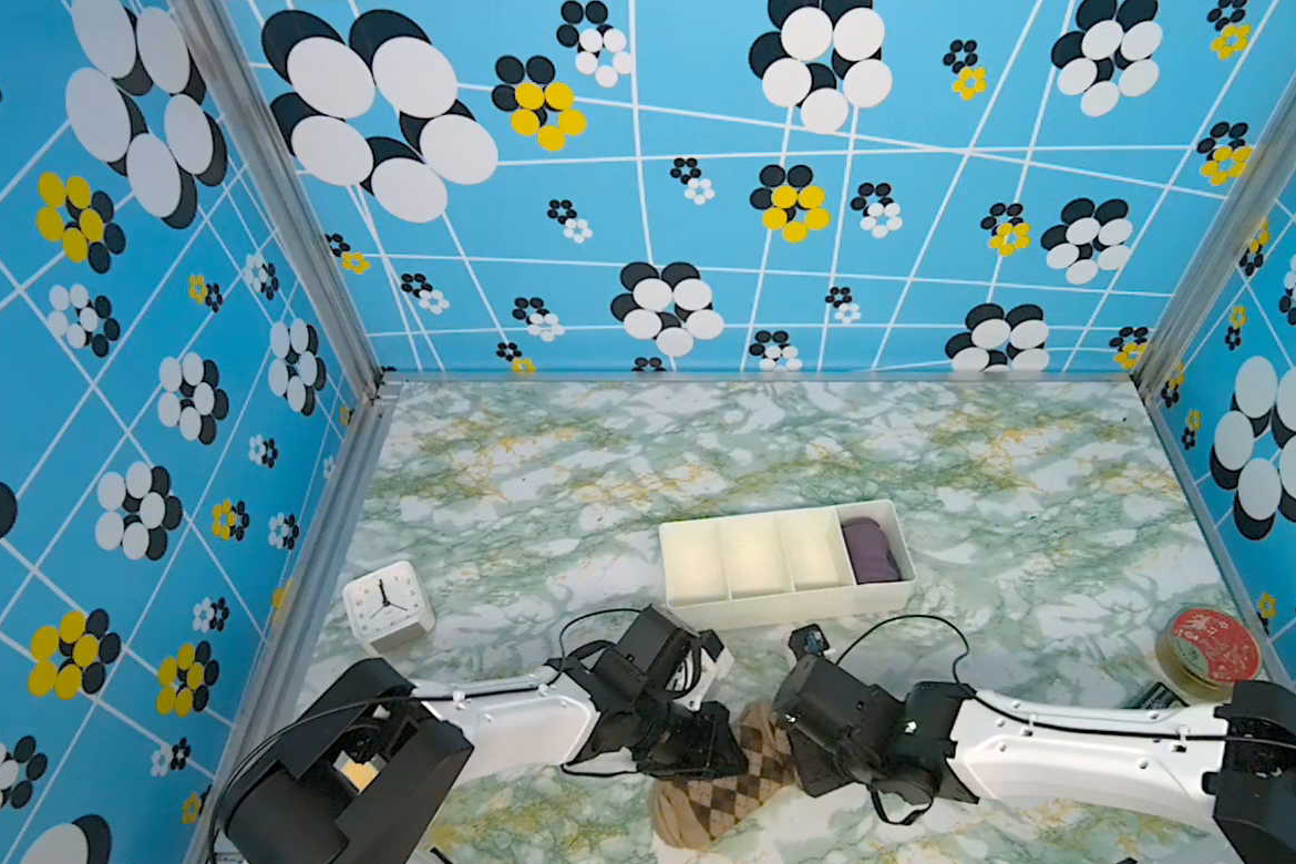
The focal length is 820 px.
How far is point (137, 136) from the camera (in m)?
0.778
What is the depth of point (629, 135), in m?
0.983
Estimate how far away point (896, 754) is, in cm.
60.7
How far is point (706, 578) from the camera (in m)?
1.000
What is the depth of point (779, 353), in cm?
124.4
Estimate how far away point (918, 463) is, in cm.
112.1
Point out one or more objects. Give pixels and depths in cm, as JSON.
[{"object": "white square alarm clock", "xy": [389, 608], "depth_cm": 95.1}, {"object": "purple rolled sock", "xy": [870, 551], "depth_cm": 97.0}]
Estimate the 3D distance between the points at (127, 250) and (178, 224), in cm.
9.0
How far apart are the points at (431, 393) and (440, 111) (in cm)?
41.6
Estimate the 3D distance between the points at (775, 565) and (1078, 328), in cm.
58.8
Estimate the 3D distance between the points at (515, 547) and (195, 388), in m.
0.395
